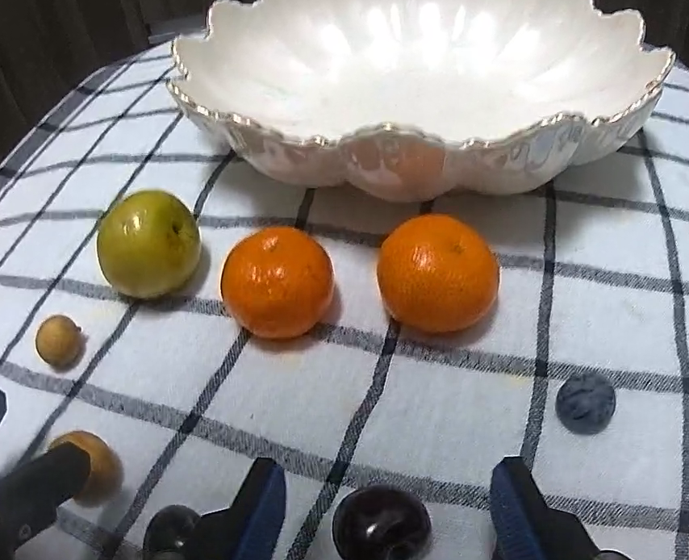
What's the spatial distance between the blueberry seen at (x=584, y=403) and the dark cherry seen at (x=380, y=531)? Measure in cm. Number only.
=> 8
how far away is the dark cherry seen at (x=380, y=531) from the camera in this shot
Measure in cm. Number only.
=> 13
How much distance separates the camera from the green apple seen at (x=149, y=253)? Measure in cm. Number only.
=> 20
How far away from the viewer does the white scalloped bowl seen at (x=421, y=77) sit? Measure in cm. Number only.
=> 32
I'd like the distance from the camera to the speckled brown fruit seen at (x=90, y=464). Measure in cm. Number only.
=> 14
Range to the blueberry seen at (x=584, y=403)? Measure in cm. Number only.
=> 15
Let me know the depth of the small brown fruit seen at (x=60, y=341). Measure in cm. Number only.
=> 19
